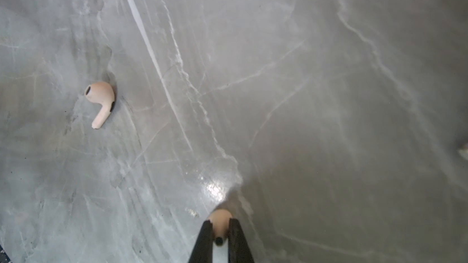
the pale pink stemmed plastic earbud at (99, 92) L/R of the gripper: left
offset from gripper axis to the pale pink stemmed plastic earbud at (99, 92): left: 77 mm / up: 50 mm
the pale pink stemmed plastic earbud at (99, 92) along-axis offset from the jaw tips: 55 mm
